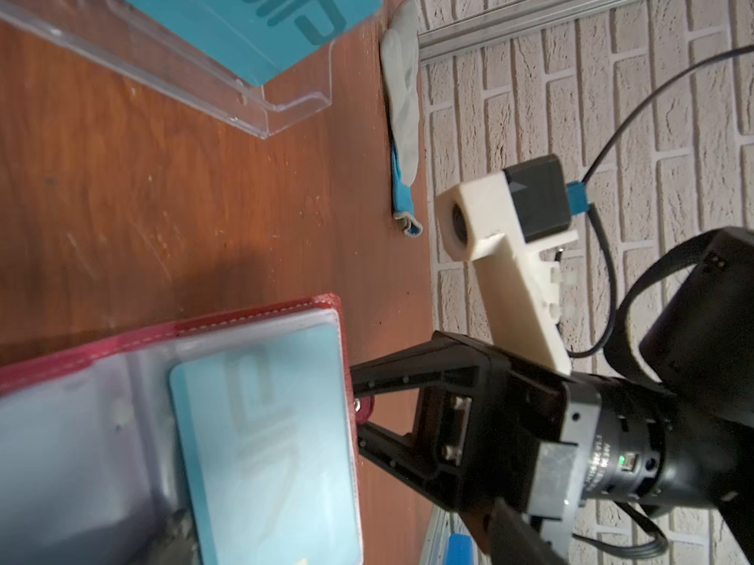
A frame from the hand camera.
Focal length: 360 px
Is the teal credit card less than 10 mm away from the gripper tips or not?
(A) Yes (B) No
B
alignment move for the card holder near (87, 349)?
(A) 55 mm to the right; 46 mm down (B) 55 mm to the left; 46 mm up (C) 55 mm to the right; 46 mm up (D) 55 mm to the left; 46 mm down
B
